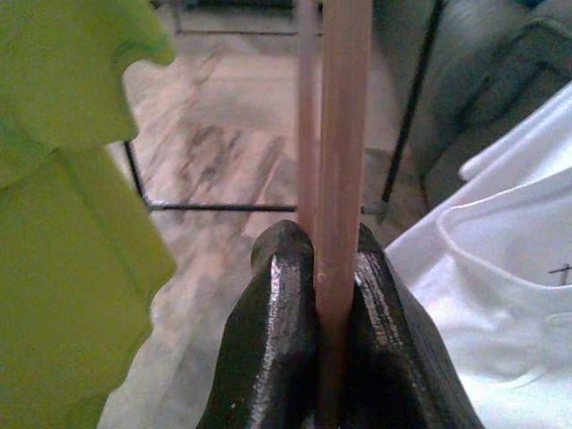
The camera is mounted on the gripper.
Depth to point x=198, y=297, please.
[a] 78.3 centimeters [b] 182.4 centimeters [c] 119.5 centimeters [d] 51.3 centimeters
-> a
Depth to point x=346, y=333, please.
[a] 3.0 centimeters [b] 6.2 centimeters
-> b
Depth to point x=206, y=72, please.
[a] 107.9 centimeters [b] 207.1 centimeters
-> a
Depth to point x=158, y=120, please.
[a] 438.3 centimeters [b] 47.3 centimeters [c] 208.7 centimeters [d] 99.4 centimeters
-> d
Depth to point x=197, y=123, please.
[a] 99.5 centimeters [b] 200.6 centimeters
-> a
